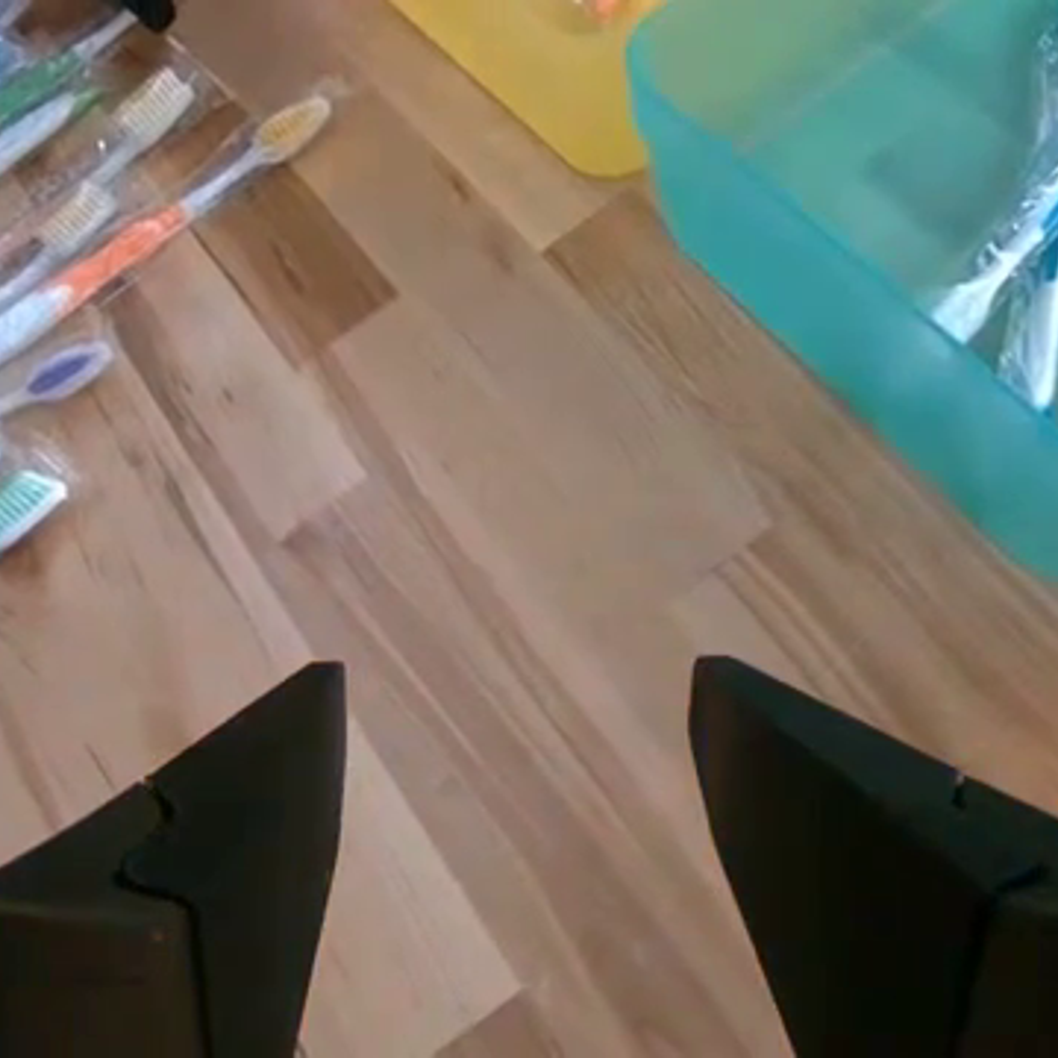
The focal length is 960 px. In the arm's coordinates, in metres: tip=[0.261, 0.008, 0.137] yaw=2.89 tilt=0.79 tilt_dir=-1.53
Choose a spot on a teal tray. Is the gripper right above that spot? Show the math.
Teal tray: at (833, 113)
Going straight down, the gripper lands at: (650, 815)
Error right in the image ≈ 0.074 m
Error up in the image ≈ 0.216 m
Image right, in the arm's axes = (cos(yaw), sin(yaw)) = (cos(2.89), sin(2.89)) = (-0.969, 0.249)
Image up, in the arm's axes = (-sin(yaw), cos(yaw)) = (-0.249, -0.969)
Move = error right × image right + error up × image up = 0.074 × (-0.969, 0.249) + 0.216 × (-0.249, -0.969) = (-0.125, -0.191) m
New position = tip + move = (0.261, 0.008) + (-0.125, -0.191) = (0.136, -0.183) m
Distance to move = √((-0.125)² + (-0.191)²) = 0.228 m
Lined up (within 0.02 m)? 0.228 ≥ 0.02, so no
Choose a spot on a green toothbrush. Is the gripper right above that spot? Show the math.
Green toothbrush: at (30, 495)
Going straight down, the gripper lands at: (650, 815)
Error right in the image ≈ -0.187 m
Error up in the image ≈ 0.100 m
Image right, in the arm's axes = (cos(yaw), sin(yaw)) = (cos(2.89), sin(2.89)) = (-0.969, 0.249)
Image up, in the arm's axes = (-sin(yaw), cos(yaw)) = (-0.249, -0.969)
Move = error right × image right + error up × image up = -0.187 × (-0.969, 0.249) + 0.100 × (-0.249, -0.969) = (0.156, -0.143) m
New position = tip + move = (0.261, 0.008) + (0.156, -0.143) = (0.417, -0.135) m
Distance to move = √(0.156² + (-0.143)²) = 0.212 m
Lined up (within 0.02 m)? 0.212 ≥ 0.02, so no
